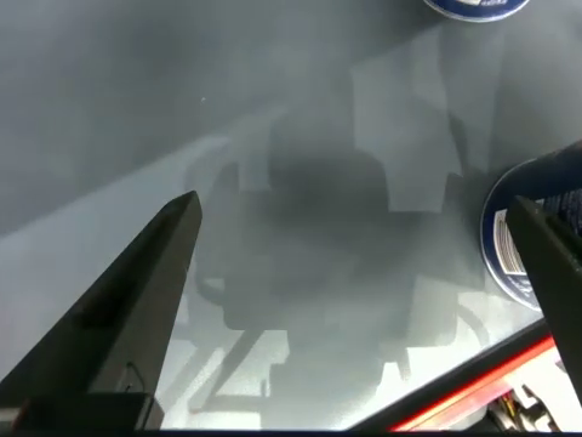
what depth is the spot at pixel x=193, y=334 at
(1) 0.34 m
(2) 0.17 m
(3) 0.24 m
=> 2
what depth is the spot at pixel x=312, y=368 at
(1) 0.91 m
(2) 0.29 m
(3) 0.51 m
(4) 0.16 m
=> 4
what depth is the spot at pixel x=545, y=206 at
(1) 0.12 m
(2) 0.06 m
(3) 0.03 m
=> 1
